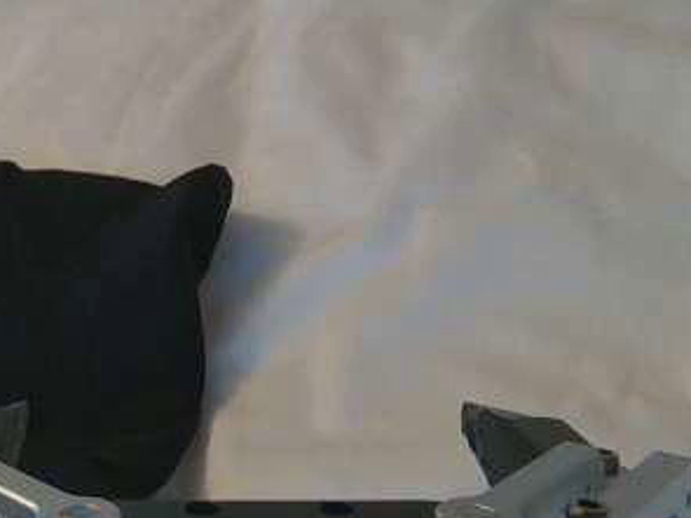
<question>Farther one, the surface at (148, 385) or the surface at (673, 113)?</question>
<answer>surface at (673, 113)</answer>
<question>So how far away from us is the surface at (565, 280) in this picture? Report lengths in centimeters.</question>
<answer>36.9</answer>
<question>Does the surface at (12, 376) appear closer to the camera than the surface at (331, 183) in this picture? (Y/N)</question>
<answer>Y</answer>
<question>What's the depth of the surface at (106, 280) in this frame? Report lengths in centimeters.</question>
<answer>37.4</answer>
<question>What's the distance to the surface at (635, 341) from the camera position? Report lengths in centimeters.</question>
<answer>33.9</answer>
